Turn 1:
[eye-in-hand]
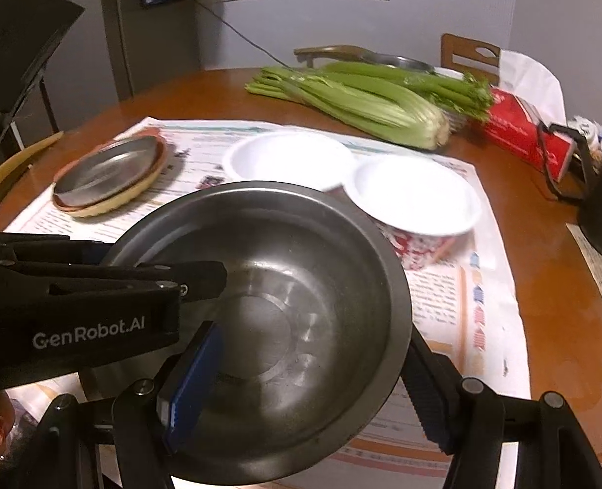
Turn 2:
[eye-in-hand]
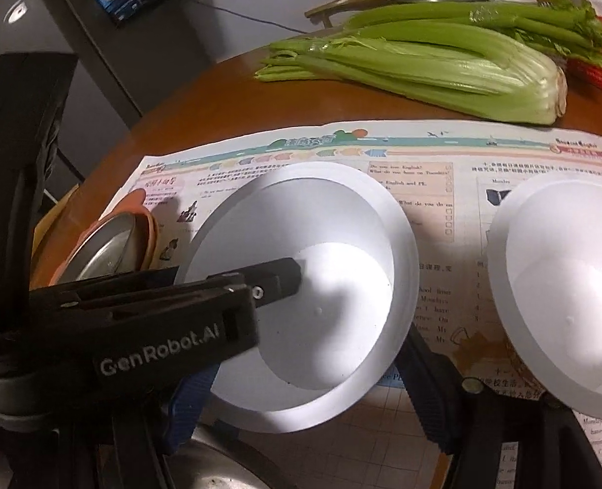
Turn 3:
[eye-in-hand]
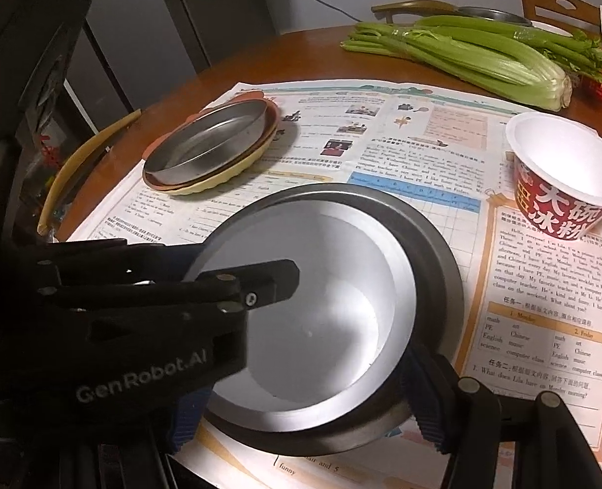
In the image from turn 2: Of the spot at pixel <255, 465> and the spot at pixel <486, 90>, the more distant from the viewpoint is the spot at pixel <486, 90>.
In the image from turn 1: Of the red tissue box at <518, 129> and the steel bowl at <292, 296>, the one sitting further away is the red tissue box.
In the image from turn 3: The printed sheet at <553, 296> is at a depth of 13.5 cm.
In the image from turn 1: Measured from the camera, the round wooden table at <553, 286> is 20.4 cm away.
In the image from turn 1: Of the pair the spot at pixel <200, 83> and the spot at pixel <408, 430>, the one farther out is the spot at pixel <200, 83>.
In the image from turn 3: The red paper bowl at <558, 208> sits 13.7 cm from the camera.
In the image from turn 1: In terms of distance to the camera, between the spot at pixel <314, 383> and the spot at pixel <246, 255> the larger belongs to the spot at pixel <246, 255>.
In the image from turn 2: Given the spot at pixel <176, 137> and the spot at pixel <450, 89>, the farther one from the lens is the spot at pixel <176, 137>.
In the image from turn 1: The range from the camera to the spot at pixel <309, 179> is 27.1 cm.
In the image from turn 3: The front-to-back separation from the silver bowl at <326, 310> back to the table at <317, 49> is 37.1 cm.
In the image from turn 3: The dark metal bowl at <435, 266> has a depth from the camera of 13.0 cm.
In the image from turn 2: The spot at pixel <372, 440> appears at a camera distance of 11.1 cm.
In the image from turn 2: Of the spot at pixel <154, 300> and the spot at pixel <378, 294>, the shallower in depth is the spot at pixel <154, 300>.
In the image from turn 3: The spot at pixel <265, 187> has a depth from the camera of 26.0 cm.
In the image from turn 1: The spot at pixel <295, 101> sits 49.3 cm from the camera.
